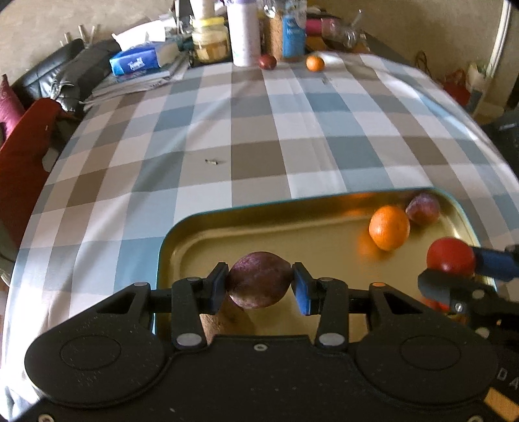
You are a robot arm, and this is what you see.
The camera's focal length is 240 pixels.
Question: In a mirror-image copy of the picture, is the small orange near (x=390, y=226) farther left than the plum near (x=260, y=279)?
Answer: yes

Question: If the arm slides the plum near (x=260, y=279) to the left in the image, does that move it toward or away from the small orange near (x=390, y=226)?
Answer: away from

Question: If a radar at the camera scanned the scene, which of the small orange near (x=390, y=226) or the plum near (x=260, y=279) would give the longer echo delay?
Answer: the small orange

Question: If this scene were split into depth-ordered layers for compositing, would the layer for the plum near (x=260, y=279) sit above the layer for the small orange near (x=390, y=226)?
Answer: yes

